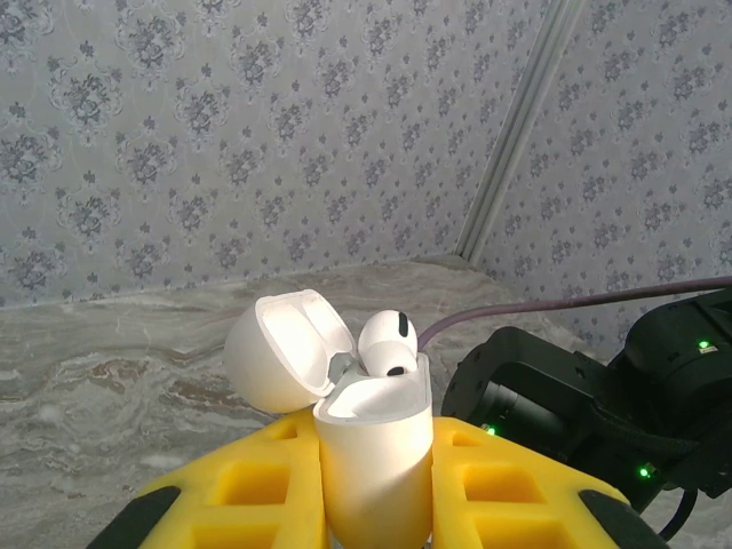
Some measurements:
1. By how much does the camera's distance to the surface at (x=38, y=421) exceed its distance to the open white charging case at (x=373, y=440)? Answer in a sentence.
The gap is 31.1 cm.
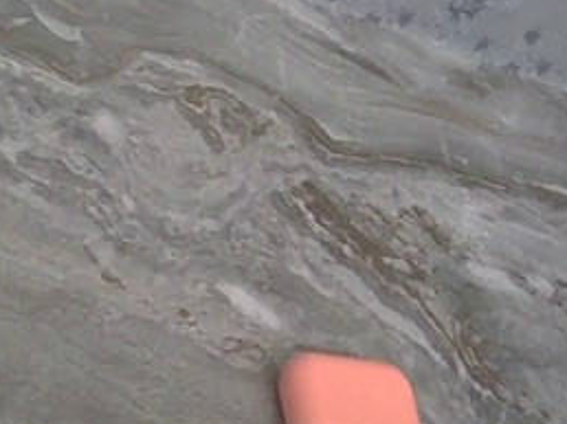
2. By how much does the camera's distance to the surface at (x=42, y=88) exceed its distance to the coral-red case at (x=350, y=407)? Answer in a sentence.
The gap is 5.8 cm.
